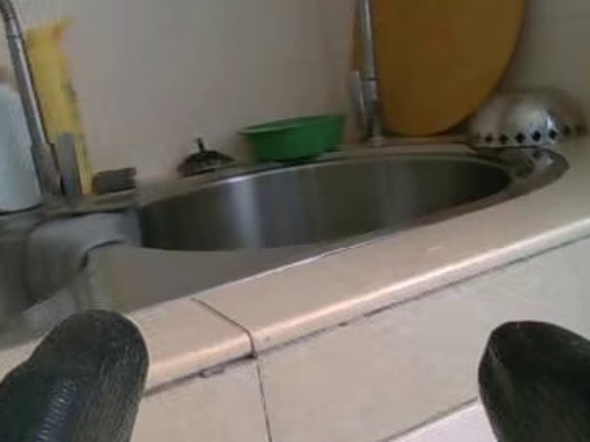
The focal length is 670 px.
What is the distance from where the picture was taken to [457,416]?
34.9cm

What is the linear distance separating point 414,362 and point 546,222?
0.13 meters

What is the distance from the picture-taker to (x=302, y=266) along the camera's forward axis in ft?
1.23

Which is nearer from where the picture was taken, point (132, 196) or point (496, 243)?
point (496, 243)

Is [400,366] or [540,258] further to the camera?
[540,258]

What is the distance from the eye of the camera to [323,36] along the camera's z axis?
3.137 feet

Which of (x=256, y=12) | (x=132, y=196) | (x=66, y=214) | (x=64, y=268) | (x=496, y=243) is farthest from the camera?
(x=256, y=12)

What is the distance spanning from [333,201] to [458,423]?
47.4 cm

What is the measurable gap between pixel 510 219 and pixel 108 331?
0.36 metres

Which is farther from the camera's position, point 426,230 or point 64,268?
point 64,268

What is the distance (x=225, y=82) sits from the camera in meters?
0.89

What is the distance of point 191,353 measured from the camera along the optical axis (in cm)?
26.9

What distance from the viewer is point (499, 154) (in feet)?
2.27

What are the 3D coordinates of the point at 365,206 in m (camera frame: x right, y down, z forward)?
(0.083, -0.016, 0.794)

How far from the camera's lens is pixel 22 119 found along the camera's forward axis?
70.3 centimetres

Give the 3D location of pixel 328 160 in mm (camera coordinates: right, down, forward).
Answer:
(40, -72, 819)

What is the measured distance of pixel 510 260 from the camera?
0.36m

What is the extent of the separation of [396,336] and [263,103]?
0.65 meters

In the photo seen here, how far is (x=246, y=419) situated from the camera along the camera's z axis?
279mm

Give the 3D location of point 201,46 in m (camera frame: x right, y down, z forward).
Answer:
(-0.121, -0.223, 0.869)

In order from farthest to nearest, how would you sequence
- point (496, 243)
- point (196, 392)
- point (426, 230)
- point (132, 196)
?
point (132, 196) → point (426, 230) → point (496, 243) → point (196, 392)

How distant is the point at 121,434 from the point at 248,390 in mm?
194

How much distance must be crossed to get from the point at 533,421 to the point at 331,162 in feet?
2.41
